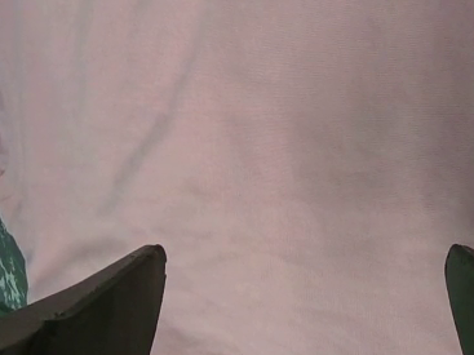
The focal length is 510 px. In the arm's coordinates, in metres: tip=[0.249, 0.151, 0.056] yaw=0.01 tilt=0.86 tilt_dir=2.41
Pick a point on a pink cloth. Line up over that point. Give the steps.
Pink cloth: pixel (309, 83)
Going straight down, the gripper lands at: (385, 214)
Gap right in the image ≈ -0.033 m
Gap up in the image ≈ 0.044 m
Image right, in the arm's axes = (cos(yaw), sin(yaw)) = (cos(0.01), sin(0.01)) = (1.000, 0.010)
Image up, in the arm's axes = (-sin(yaw), cos(yaw)) = (-0.010, 1.000)
Move = gap right * image right + gap up * image up = -0.033 * (1.000, 0.010) + 0.044 * (-0.010, 1.000) = (-0.033, 0.044) m
Goal = tip + move = (0.249, 0.151) + (-0.033, 0.044) = (0.216, 0.195) m
Distance to move = sqrt((-0.033)^2 + 0.044^2) = 0.055 m
Already lined up (within 0.02 m)? 0.055 >= 0.02, so no
